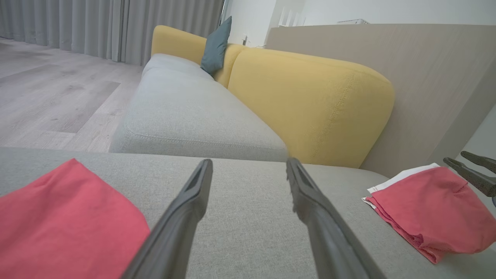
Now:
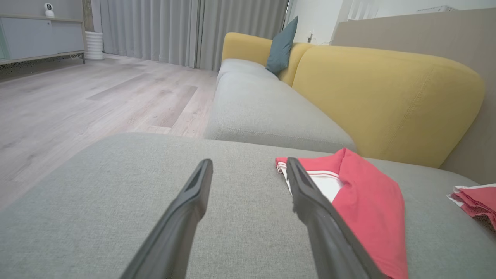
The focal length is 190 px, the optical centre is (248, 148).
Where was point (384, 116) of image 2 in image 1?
[313, 120]
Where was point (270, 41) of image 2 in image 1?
[204, 39]
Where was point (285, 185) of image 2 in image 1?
hidden
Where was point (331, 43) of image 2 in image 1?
[265, 47]
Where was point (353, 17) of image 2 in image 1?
[284, 23]
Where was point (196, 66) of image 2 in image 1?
[120, 60]
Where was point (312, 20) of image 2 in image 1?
[246, 23]
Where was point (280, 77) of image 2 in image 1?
[216, 78]
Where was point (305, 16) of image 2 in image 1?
[240, 17]
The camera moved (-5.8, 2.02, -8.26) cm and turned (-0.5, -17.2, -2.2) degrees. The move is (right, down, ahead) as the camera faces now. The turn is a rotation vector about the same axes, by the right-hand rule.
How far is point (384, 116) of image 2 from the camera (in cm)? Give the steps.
Match in image 1: (313, 120)
Lens distortion: small
Corrected for the turn = (313, 120) rotated by (0.5, 17.2, 2.2) degrees = (388, 118)
Shift in x = 388 - 384 = 4 px, too small to triangulate
Depth by eye: about 65.9 cm
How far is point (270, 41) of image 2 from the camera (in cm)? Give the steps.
Match in image 1: (204, 39)
Lens distortion: small
Corrected for the turn = (204, 39) rotated by (0.5, 17.2, 2.2) degrees = (266, 39)
Shift in x = 266 - 270 = -4 px, too small to triangulate
Depth by eye: about 261.2 cm
